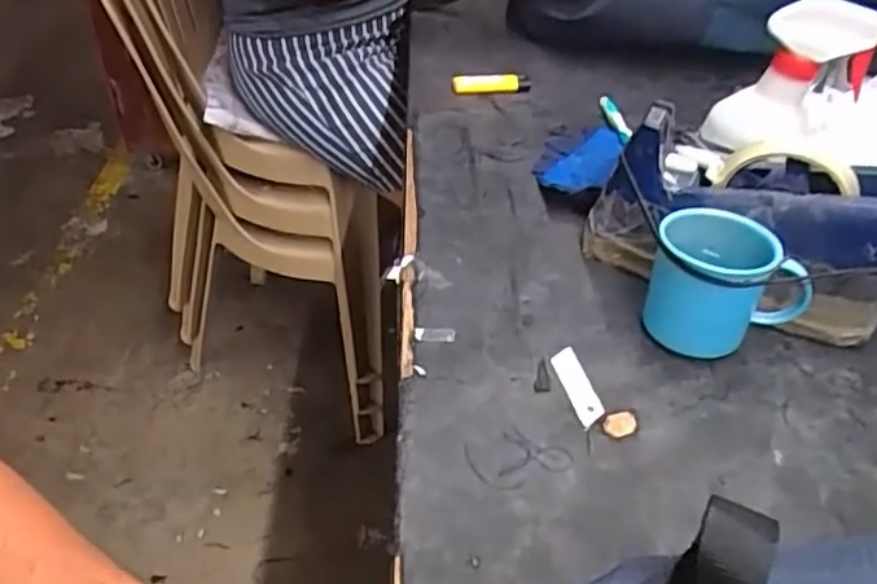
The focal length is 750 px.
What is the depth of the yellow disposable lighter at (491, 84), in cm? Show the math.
Edges: (451, 86), (530, 83)
Real span ≈ 8.3 cm
Span in the image = sqrt((530 - 451)^2 + (86 - 83)^2) = 79 px
Depth = focal length * real span / span in the image = 750 * 8.3 / 79 = 78.8 cm
